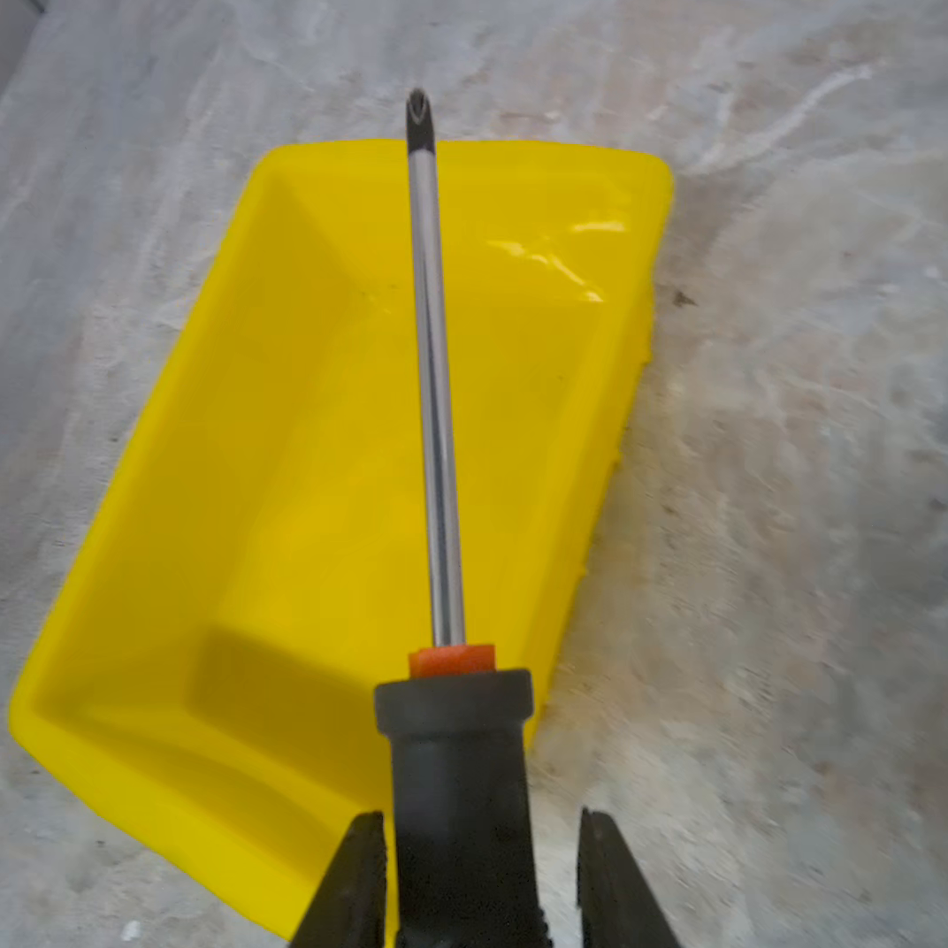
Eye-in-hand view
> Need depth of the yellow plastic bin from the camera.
approximately 10.9 inches
